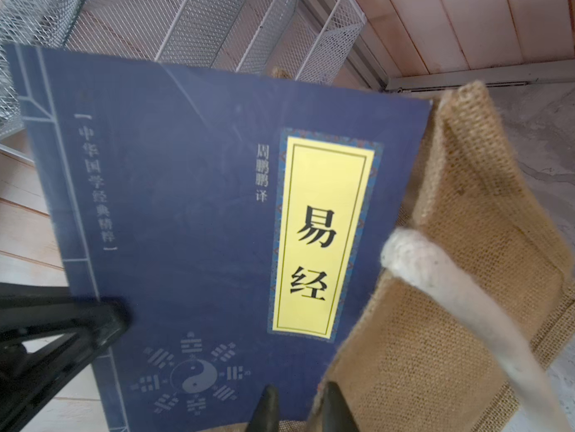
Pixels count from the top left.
1. Locate the navy book first; is the yellow label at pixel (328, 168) on its left or right side in the image?
Right.
2. Would a 5.4 cm gap between the fingers be wide enough for the yellow label? Write 1 for yes and 0 for no.
1
